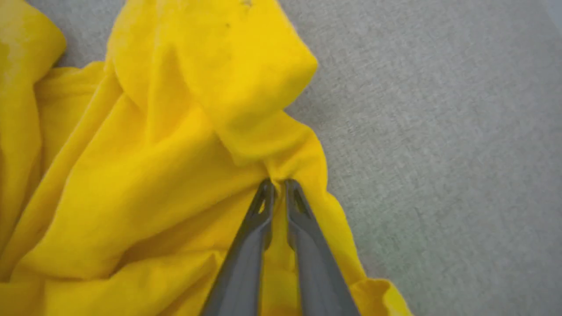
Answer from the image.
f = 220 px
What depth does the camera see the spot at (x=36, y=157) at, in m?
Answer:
0.089m or so.
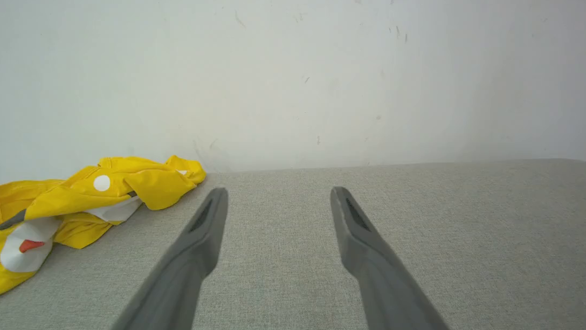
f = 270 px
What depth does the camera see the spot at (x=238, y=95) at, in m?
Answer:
0.516m or so.
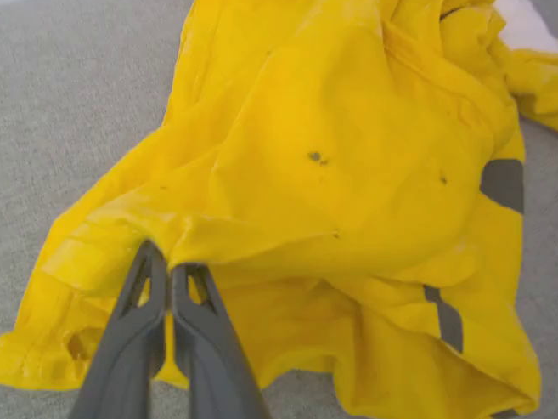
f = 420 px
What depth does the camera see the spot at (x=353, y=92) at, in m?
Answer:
0.187m or so.
